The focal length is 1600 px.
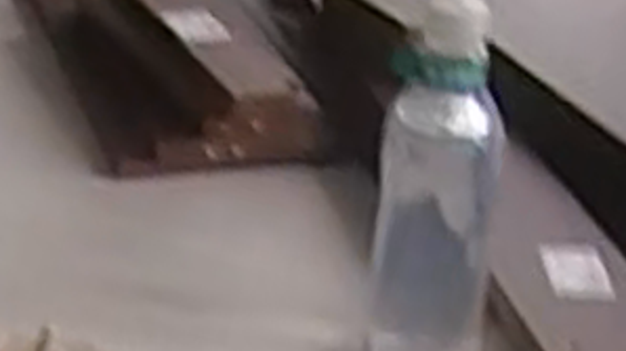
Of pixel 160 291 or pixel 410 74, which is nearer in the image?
pixel 410 74

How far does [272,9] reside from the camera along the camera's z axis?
164.1 centimetres

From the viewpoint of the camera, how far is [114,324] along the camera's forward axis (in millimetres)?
1116

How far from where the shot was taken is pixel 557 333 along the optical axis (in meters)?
1.03

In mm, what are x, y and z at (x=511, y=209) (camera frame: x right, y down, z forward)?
(139, 24, 1117)

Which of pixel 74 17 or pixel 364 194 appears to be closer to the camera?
pixel 364 194

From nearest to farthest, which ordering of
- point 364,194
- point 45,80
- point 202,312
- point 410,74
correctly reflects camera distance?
point 410,74, point 202,312, point 364,194, point 45,80

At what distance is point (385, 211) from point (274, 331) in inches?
4.39

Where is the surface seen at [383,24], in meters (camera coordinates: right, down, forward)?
(0.063, -0.135, 1.424)

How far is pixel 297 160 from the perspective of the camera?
129.6 cm

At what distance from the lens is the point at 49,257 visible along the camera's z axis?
118.7 cm

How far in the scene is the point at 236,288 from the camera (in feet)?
3.73

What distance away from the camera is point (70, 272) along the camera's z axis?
1.16m

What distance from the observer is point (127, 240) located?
3.927 ft

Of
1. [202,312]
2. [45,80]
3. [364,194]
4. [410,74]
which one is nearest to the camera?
[410,74]

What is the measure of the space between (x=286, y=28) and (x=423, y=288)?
583 millimetres

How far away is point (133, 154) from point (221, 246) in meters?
0.14

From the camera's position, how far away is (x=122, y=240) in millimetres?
1199

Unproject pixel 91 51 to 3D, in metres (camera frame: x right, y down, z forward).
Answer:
(-0.205, -0.115, 1.491)

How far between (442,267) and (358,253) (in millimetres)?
82

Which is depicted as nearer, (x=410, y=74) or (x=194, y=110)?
(x=410, y=74)

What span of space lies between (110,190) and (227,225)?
0.11 metres

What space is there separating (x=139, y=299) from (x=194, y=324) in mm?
51
